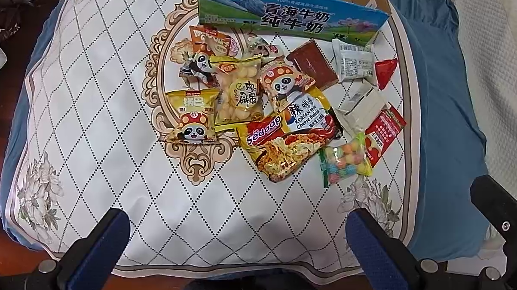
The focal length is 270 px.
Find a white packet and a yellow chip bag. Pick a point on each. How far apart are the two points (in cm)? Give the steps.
White packet: pixel (355, 61), depth ≈ 47.4 cm
Yellow chip bag: pixel (195, 106), depth ≈ 43.7 cm
Offset in the image plane ≈ 31.8 cm
Depth offset = 47.4 - 43.7 = 3.7 cm
Total distance = √(offset in the image plane² + depth offset²) = √(31.8² + 3.7²) = 32.0 cm
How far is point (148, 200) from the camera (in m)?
0.428
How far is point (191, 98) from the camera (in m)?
0.440
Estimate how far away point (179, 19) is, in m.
0.498
